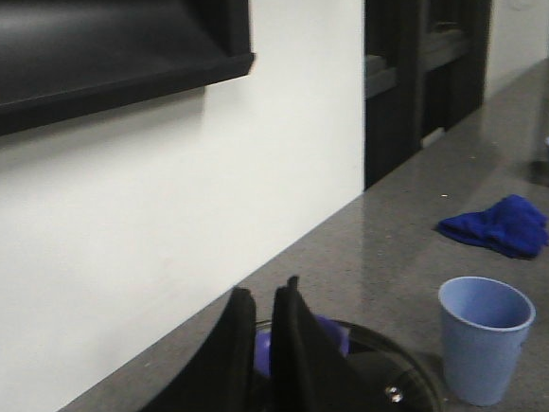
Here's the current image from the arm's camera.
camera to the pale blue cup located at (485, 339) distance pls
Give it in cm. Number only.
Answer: 42.2
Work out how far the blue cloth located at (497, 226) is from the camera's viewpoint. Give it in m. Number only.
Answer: 0.737
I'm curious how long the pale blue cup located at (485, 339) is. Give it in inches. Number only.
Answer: 4.8
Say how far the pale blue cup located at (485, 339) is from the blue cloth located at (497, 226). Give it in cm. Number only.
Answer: 36.4
